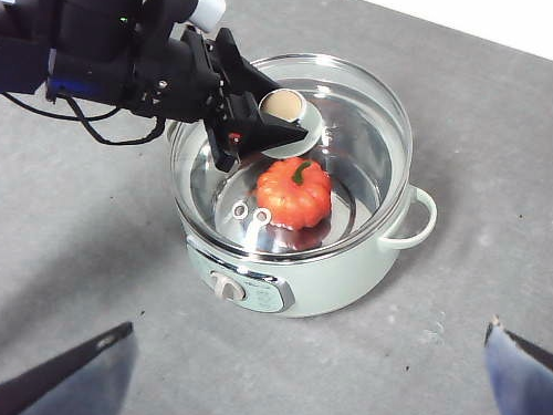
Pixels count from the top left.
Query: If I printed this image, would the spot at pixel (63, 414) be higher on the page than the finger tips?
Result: no
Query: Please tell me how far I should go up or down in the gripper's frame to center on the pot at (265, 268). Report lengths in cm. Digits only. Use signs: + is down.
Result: 11
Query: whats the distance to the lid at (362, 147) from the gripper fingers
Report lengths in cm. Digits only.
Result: 43
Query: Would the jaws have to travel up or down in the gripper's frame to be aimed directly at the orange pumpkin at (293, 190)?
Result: down
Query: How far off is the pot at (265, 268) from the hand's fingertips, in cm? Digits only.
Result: 32
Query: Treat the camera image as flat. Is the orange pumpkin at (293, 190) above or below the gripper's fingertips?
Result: above
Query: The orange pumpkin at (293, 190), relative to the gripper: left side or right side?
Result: left
